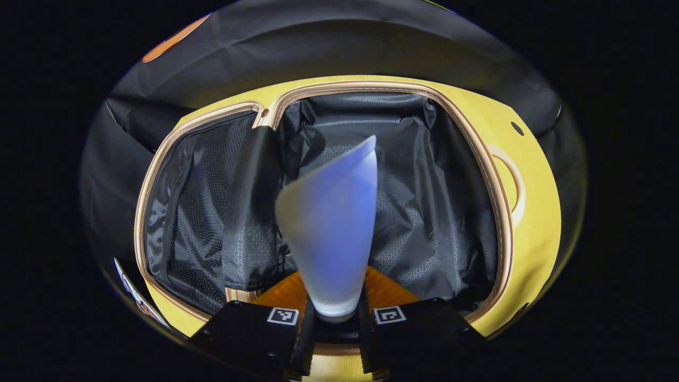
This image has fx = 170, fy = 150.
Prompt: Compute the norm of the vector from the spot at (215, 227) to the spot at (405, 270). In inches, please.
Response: Straight line: 7.6 inches.

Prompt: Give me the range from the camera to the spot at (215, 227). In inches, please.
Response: I'd say 5.1 inches.

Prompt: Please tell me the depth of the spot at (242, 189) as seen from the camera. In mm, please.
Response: The spot at (242, 189) sits about 121 millimetres away.

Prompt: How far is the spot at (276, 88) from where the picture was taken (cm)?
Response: 28.7 centimetres, roughly.

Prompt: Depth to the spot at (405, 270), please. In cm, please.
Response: The spot at (405, 270) sits about 14.6 centimetres away.

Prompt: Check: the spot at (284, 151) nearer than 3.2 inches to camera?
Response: no

